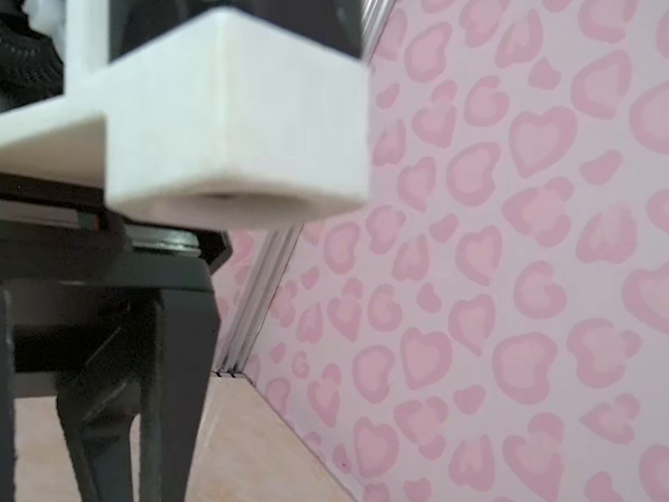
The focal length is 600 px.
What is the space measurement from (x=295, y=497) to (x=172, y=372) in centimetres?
61.6

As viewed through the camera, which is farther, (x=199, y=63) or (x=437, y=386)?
(x=437, y=386)

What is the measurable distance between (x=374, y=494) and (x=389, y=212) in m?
0.349

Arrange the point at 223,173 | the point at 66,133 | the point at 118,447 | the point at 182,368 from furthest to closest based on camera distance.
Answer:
the point at 118,447 > the point at 182,368 > the point at 66,133 > the point at 223,173

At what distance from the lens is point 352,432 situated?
0.827 metres

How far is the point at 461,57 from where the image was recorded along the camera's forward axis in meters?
0.826

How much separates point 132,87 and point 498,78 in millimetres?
756

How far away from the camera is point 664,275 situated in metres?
0.636

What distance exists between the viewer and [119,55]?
8.5cm

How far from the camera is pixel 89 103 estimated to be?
0.087m

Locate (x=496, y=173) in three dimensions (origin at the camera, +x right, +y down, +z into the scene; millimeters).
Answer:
(178, -82, 765)

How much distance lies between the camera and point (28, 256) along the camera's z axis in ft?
0.392

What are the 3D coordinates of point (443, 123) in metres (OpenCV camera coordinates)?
(0.127, -0.149, 0.825)

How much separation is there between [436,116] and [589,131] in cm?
18.8

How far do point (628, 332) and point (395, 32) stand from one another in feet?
1.584

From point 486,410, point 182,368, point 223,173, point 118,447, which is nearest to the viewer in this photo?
point 223,173

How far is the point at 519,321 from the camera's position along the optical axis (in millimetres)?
713

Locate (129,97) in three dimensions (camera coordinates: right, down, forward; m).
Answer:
(-0.029, -0.020, 0.081)

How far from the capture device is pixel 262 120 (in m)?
0.075

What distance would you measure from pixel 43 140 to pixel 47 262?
3.3cm

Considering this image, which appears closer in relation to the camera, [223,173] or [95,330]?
[223,173]

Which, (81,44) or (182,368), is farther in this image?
(182,368)

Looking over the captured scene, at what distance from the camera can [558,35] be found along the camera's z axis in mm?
748
